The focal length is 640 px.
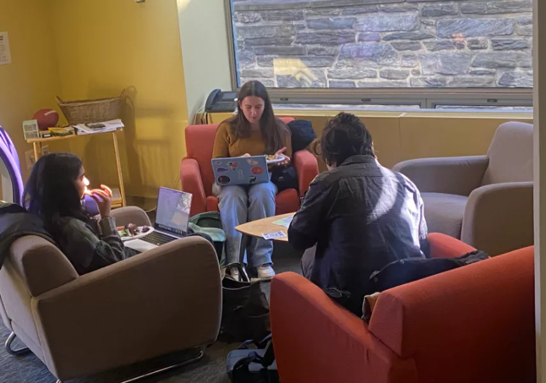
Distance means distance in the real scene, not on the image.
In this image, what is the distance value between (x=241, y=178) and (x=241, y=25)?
174 cm

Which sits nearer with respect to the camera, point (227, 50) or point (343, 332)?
point (343, 332)

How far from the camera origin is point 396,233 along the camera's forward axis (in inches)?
84.2

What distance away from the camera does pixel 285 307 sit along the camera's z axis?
7.09 feet

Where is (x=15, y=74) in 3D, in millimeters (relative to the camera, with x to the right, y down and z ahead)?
(-1849, -842, 4621)

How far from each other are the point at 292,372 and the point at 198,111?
276cm

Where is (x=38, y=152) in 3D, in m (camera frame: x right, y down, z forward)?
(-1.64, -0.27, 4.50)

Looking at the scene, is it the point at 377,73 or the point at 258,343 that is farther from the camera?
the point at 377,73

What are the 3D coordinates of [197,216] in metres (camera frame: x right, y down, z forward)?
(-0.42, 0.14, 3.60)

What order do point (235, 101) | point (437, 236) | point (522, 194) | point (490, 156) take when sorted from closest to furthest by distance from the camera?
point (437, 236), point (522, 194), point (490, 156), point (235, 101)

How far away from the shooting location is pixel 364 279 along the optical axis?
2135 mm

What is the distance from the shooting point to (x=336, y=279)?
7.20ft

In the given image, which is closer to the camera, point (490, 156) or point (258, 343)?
point (258, 343)

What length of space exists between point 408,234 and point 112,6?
10.8ft

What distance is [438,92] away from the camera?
4.23 meters

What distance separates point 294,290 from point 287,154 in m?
1.88

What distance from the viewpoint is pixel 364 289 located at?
207 centimetres

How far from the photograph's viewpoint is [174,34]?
14.6ft

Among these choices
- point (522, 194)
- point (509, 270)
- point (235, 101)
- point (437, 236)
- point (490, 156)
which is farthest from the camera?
point (235, 101)

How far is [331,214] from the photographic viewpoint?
7.15 feet

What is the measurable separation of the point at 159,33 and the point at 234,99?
69cm

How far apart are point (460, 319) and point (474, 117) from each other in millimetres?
2351

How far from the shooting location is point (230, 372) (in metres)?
2.48
